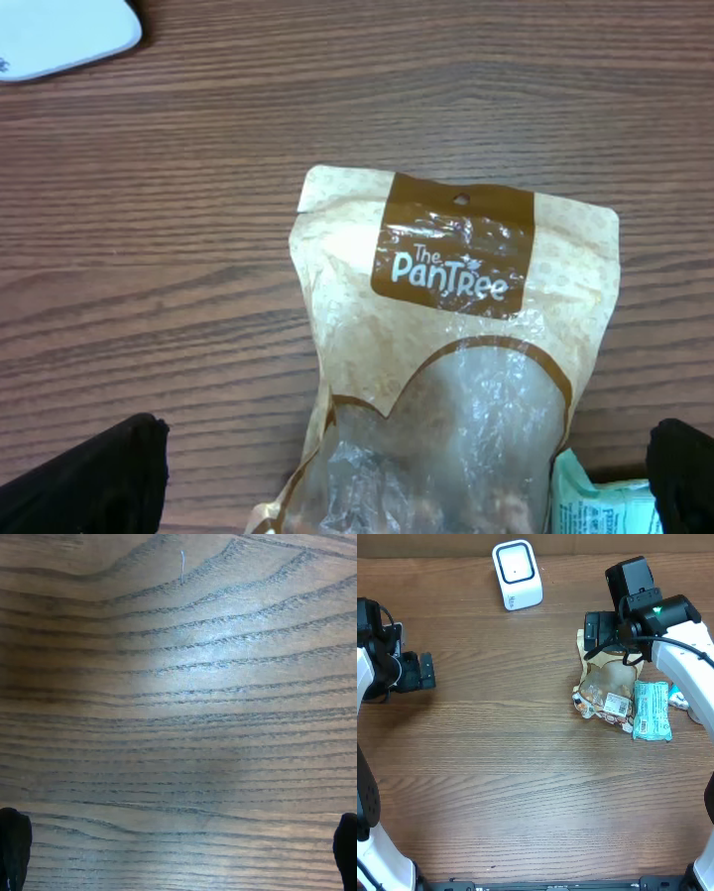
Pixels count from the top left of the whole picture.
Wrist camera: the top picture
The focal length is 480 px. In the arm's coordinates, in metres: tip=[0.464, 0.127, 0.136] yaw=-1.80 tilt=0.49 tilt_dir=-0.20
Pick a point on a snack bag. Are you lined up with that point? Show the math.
Snack bag: pixel (459, 342)
Spot straight below the gripper: (423, 362)
Error right in the image ~ 0.017 m
Error up in the image ~ 0.008 m
Image right, in the arm's axes = (cos(yaw), sin(yaw)) = (cos(-1.80), sin(-1.80)) = (-0.227, -0.974)
Image up, in the arm's axes = (-sin(yaw), cos(yaw)) = (0.974, -0.227)
Move = error right * image right + error up * image up = 0.017 * (-0.227, -0.974) + 0.008 * (0.974, -0.227) = (0.004, -0.018) m
Goal = tip + move = (0.464, 0.127) + (0.004, -0.018) = (0.468, 0.109) m
Distance to move = sqrt(0.004**2 + (-0.018)**2) = 0.018 m
Lined up (within 0.02 m)? 0.018 < 0.02, so yes
